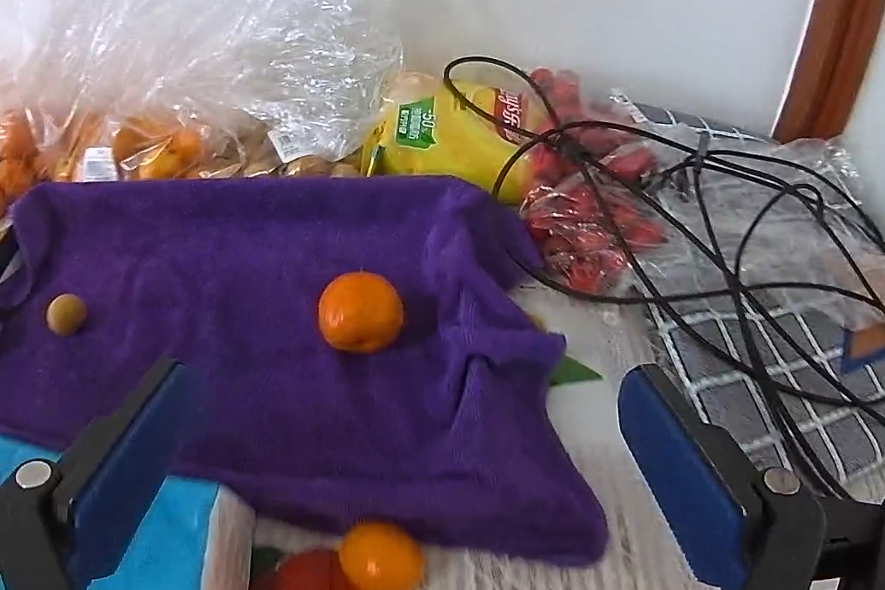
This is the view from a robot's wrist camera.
Swinging the camera to the left, is the purple towel at x=261, y=321 lost from view later or earlier than the middle of the current shot?
Options: earlier | later
Answer: later
If the gripper drifted off the small tan round fruit at x=64, y=314 and ended up over the orange mandarin at x=360, y=311, which way did it drift, right or left?
Options: left | right
Answer: right
